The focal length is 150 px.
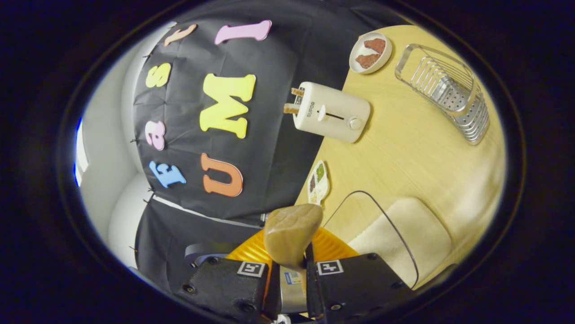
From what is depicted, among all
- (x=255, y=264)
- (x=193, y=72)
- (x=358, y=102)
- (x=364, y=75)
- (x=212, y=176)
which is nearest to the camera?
(x=255, y=264)

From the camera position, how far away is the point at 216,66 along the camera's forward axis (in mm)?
480

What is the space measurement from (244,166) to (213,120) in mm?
334

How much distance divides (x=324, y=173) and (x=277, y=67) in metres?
0.531

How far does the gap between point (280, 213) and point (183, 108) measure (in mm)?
895

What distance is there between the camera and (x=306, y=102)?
27.8 cm

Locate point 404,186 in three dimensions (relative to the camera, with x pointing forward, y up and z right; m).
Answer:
(0.167, -0.038, 0.175)

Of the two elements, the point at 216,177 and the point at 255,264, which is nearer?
the point at 255,264

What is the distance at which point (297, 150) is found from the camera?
71.4 cm

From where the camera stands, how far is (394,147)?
20.7 centimetres

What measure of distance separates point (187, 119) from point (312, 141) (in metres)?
0.722

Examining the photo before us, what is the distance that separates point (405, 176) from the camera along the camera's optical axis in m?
0.171

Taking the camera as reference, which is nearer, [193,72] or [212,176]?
[193,72]

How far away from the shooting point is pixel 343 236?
0.292 metres

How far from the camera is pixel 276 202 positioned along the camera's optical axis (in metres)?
0.858

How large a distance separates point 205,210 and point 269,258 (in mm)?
1029

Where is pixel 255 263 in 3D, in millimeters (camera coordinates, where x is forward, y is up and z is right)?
(65, -66, -20)

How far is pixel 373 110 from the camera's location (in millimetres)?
280

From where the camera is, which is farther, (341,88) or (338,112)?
(341,88)

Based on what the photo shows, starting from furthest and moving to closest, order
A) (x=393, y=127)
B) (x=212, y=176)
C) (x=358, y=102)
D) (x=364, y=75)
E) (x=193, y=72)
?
(x=212, y=176), (x=193, y=72), (x=364, y=75), (x=358, y=102), (x=393, y=127)

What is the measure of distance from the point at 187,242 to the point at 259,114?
150.6cm

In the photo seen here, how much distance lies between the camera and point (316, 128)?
1.011 feet

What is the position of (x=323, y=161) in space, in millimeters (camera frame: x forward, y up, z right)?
(551, 14, 131)
